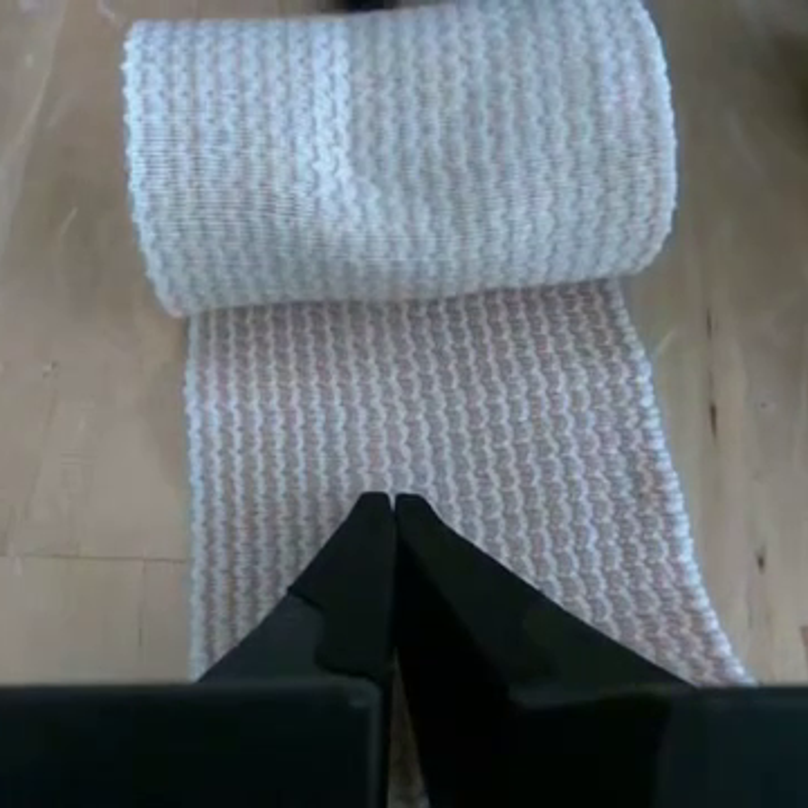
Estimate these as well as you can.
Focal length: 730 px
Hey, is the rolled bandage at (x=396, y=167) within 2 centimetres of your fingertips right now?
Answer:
No
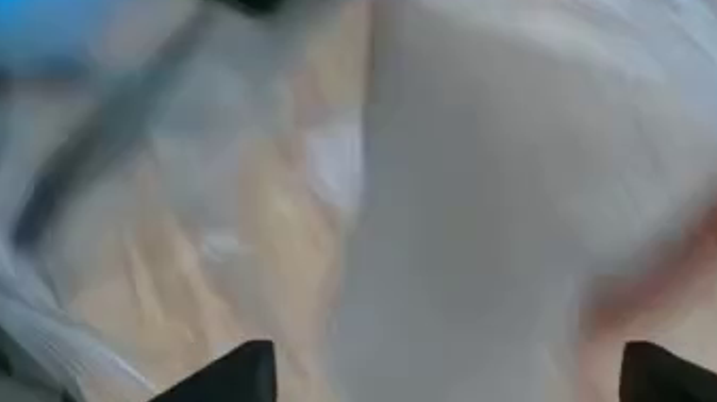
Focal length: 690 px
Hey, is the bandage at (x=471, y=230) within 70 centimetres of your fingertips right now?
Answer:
Yes
